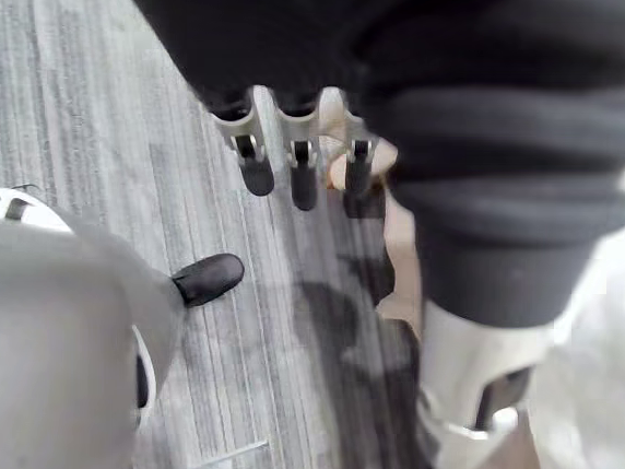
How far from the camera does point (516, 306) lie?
0.060 meters

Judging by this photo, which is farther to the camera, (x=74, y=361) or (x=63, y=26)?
(x=63, y=26)

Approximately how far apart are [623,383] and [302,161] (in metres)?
0.207

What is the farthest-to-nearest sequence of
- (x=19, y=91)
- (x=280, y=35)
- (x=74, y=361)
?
1. (x=19, y=91)
2. (x=74, y=361)
3. (x=280, y=35)

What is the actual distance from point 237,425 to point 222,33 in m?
0.646

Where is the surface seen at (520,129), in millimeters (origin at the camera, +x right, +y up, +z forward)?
(31, 16, 49)

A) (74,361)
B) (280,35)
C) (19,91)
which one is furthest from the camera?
(19,91)

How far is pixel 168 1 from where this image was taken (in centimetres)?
7.3

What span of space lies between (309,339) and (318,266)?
0.472ft

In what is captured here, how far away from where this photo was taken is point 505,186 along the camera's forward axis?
0.053 m

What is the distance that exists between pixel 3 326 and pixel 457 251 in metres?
0.162

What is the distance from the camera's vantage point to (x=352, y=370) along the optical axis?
25.79 inches

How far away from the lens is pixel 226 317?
60.4 cm

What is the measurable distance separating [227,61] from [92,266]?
0.520 feet

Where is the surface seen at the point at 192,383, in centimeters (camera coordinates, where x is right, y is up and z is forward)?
(-20.3, -25.5, 57.4)

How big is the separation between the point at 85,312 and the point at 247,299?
0.454 m

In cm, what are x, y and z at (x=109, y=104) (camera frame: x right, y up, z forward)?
(-34.0, 21.8, 60.3)

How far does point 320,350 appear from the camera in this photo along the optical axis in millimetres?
642

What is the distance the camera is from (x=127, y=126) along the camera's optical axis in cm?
60.5

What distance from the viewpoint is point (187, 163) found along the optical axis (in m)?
0.622

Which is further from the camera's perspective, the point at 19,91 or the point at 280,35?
the point at 19,91

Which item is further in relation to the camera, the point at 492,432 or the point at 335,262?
the point at 335,262

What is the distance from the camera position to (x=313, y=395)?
62.6 centimetres
